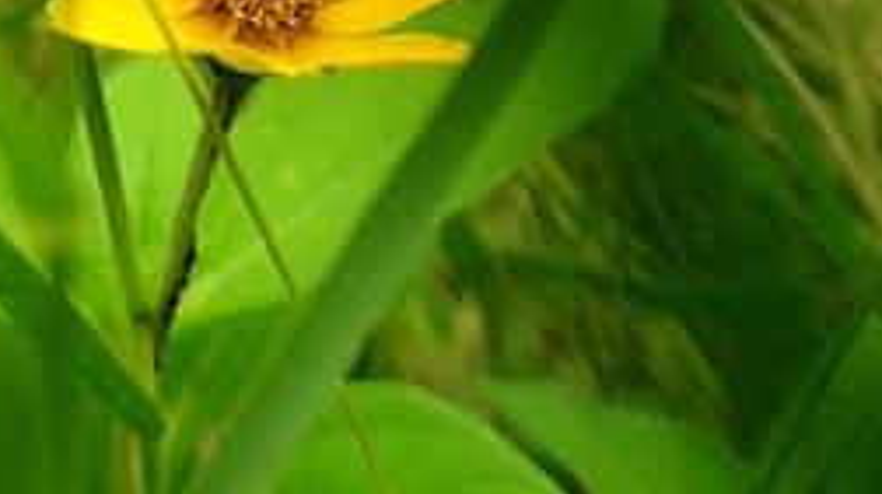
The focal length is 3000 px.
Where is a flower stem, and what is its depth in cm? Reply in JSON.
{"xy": [197, 197], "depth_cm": 16.0}
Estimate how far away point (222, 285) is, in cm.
18.0
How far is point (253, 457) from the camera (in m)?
0.136
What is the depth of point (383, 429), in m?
0.176
